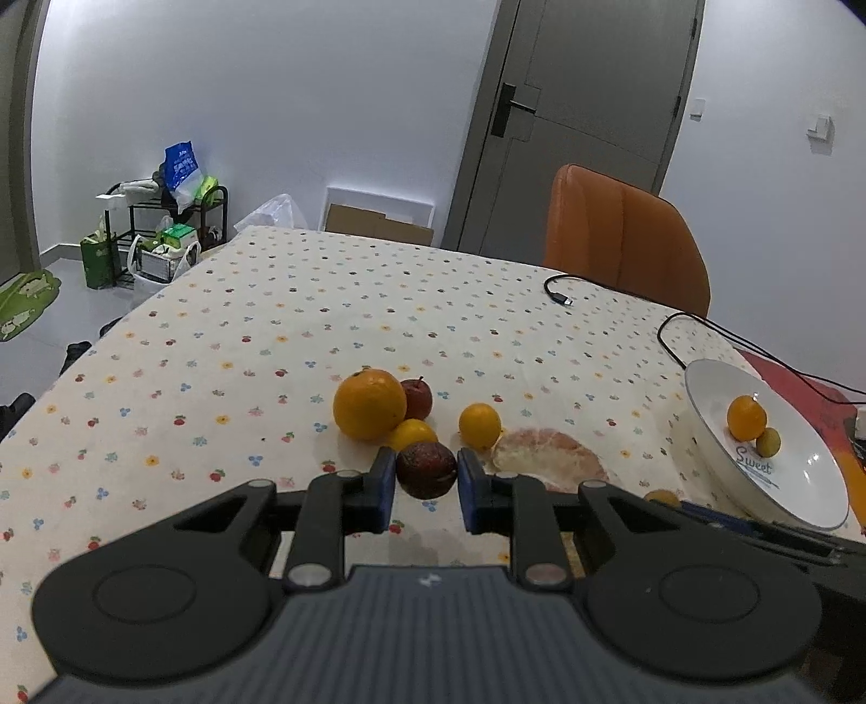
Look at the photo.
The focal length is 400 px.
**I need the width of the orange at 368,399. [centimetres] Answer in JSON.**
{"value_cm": 3.8}

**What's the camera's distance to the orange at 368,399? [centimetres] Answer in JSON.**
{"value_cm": 19.7}

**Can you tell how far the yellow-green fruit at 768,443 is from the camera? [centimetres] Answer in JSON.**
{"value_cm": 25.4}

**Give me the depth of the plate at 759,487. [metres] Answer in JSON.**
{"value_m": 0.179}

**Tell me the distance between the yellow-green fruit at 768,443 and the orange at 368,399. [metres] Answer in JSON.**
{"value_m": 0.336}

